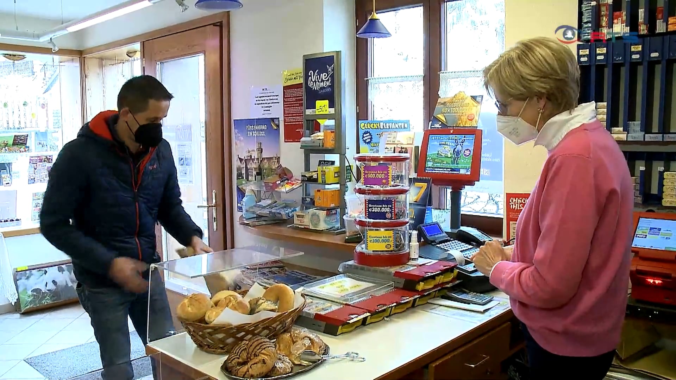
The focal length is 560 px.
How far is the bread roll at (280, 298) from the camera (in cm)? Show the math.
Edge pixels: (270, 286), (293, 308)
Physical span: about 9.5 cm
Apparent span = sqrt((293 - 270)^2 + (308 - 286)^2) = 32 px
Depth = focal length * physical span / apparent span = 560 * 9.5 / 32 = 166.2 cm
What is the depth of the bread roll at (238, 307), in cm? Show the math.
Edge pixels: (228, 305), (249, 313)
Physical span: about 6.5 cm
Apparent span = sqrt((249 - 228)^2 + (313 - 305)^2) = 22 px
Depth = focal length * physical span / apparent span = 560 * 6.5 / 22 = 165.5 cm
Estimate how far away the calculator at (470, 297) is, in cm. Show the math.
Edge pixels: (445, 292), (490, 302)
Physical span: about 17.1 cm
Apparent span = sqrt((490 - 445)^2 + (302 - 292)^2) = 46 px
Depth = focal length * physical span / apparent span = 560 * 17.1 / 46 = 208.2 cm
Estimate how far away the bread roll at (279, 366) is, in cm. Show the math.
Edge pixels: (282, 354), (270, 377)
Physical span: about 6.7 cm
Apparent span = sqrt((282 - 270)^2 + (377 - 354)^2) = 26 px
Depth = focal length * physical span / apparent span = 560 * 6.7 / 26 = 144.3 cm
